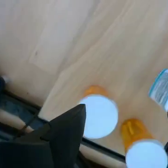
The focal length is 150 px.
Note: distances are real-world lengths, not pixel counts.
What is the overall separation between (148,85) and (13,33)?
0.709 feet

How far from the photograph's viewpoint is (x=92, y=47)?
7.96 inches

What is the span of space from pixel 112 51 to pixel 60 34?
92 mm

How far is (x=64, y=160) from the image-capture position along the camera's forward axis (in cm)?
7.5

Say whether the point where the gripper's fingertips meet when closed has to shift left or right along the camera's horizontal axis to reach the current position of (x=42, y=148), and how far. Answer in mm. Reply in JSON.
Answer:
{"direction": "left", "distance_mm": 44}

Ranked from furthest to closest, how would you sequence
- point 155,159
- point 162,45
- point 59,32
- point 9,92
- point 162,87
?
point 9,92 > point 59,32 > point 162,45 > point 162,87 > point 155,159

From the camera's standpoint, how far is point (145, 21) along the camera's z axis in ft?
0.62

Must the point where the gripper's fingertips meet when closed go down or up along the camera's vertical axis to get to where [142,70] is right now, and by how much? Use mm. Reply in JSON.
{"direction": "up", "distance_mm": 39}

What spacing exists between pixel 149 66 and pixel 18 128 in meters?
0.24

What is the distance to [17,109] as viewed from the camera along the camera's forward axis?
0.799 ft

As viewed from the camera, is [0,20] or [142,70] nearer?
[142,70]

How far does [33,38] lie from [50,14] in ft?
0.14

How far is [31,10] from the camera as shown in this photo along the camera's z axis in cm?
24.0

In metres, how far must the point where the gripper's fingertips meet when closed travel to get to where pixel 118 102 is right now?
0.11

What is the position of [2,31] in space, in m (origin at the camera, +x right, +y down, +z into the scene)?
(-0.119, -0.079, 0.249)

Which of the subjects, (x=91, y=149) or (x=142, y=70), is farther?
(x=91, y=149)

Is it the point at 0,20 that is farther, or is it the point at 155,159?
the point at 0,20

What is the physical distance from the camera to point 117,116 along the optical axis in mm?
145

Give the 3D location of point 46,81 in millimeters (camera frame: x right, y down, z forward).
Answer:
(-59, -5, 261)

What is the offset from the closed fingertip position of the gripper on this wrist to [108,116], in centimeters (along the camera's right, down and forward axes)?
(-0.6, 1.2, 4.0)

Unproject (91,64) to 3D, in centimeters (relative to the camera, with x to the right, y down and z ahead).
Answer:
(1.1, -2.6, 20.7)

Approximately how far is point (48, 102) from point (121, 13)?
0.15 m

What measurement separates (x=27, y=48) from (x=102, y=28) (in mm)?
125

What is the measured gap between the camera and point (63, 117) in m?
0.08

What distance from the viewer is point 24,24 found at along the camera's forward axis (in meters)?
0.24

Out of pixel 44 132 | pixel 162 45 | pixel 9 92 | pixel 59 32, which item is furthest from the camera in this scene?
pixel 9 92

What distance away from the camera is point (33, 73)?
0.851 feet
